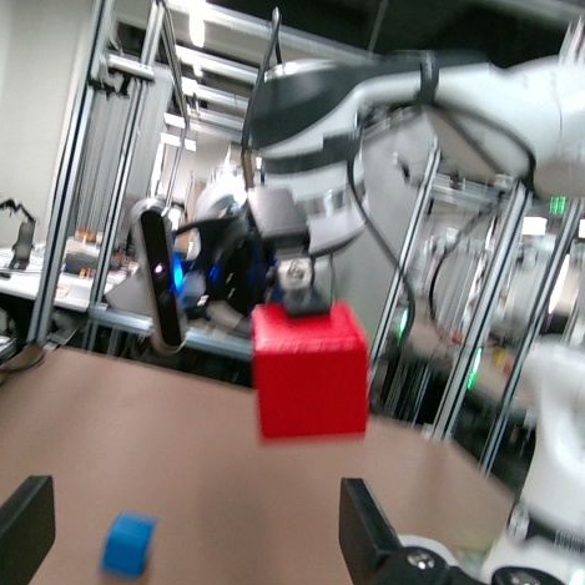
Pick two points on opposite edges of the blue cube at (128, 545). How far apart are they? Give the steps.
True size ≈ 5.2 cm
Opposite edges: (106, 540), (147, 550)
Size in pixels = √((147 − 106)² + (550 − 540)²) = 42 px
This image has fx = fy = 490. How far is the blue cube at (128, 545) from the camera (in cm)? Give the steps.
Depth = focal length × true size ÷ size in pixels = 490 × 5.2 ÷ 42 = 60.7 cm
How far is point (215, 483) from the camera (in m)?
0.861
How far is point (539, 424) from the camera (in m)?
0.762
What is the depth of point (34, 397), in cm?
100.9
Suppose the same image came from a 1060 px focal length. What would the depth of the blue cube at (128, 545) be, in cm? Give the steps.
Depth = focal length × true size ÷ size in pixels = 1060 × 5.2 ÷ 42 = 131.2 cm
